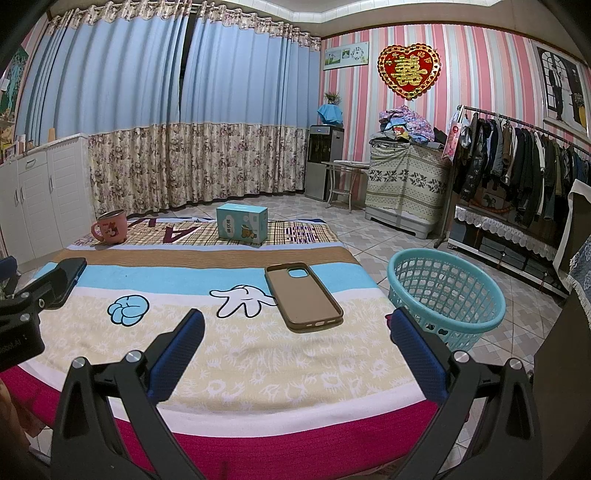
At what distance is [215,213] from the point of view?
7.267ft

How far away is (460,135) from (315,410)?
211.7cm

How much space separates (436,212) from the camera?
188.4 cm

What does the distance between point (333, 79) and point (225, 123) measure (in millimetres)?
1731

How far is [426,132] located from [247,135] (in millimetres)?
2022

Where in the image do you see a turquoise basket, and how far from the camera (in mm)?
(445, 299), 437 mm

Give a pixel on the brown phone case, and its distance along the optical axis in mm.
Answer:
(303,297), 313 mm

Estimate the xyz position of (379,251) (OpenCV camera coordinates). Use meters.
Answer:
(0.626, 0.068, 1.647)

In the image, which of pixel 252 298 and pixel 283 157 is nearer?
pixel 252 298

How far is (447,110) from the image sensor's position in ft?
5.68

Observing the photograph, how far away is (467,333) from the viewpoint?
0.23 meters

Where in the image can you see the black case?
(71, 281)

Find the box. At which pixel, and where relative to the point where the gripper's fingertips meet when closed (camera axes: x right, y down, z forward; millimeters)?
[242,224], offset (-116, -74, 345)

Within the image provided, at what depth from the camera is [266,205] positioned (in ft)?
8.58

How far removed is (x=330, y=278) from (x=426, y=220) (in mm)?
1931

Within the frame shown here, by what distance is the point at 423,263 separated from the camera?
447 mm

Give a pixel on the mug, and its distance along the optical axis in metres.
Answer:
(111,226), 0.392 metres

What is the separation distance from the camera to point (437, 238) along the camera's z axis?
198.9 cm

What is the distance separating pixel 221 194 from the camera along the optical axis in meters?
2.63

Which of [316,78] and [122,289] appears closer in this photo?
[122,289]

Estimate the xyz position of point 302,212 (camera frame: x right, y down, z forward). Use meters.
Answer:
(0.067, -0.315, 2.426)

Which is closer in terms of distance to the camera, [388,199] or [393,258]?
[393,258]
